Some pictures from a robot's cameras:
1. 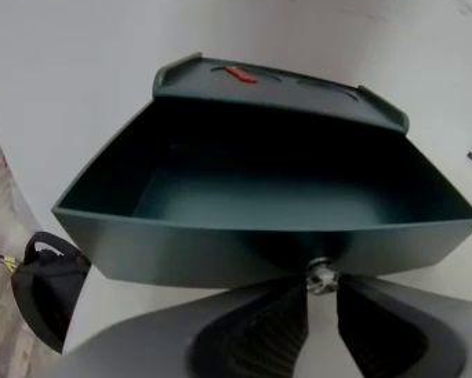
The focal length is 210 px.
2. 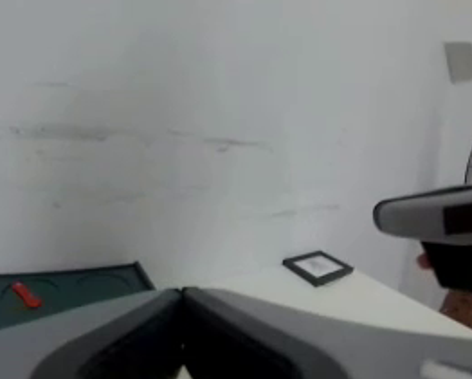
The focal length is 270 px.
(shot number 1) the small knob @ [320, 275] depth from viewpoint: 95 millimetres
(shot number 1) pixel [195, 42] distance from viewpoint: 272 millimetres
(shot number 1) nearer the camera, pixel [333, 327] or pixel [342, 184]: Pixel [333, 327]
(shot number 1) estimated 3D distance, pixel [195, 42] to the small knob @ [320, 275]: 326 millimetres
